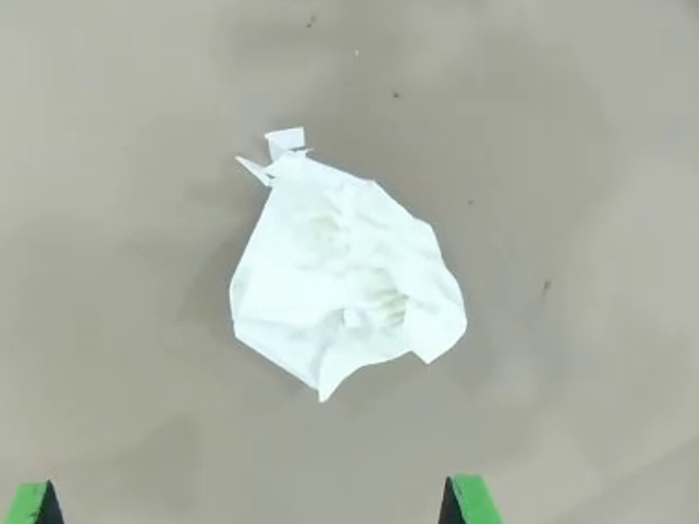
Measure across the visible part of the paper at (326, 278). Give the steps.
Actual size ~ 7.0 cm
Edges: (267, 358), (388, 195)
Size in the image = sqrt((388 - 267)**2 + (358 - 195)**2) = 203 px
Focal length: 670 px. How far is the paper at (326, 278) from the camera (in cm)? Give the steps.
Depth = focal length * actual size / size in the image = 670 * 7.0 / 203 = 23.1 cm
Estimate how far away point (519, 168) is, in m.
0.219
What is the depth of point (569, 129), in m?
0.212
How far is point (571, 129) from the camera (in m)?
0.212
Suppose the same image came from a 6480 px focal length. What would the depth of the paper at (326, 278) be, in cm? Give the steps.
Depth = focal length * actual size / size in the image = 6480 * 7.0 / 203 = 223.4 cm
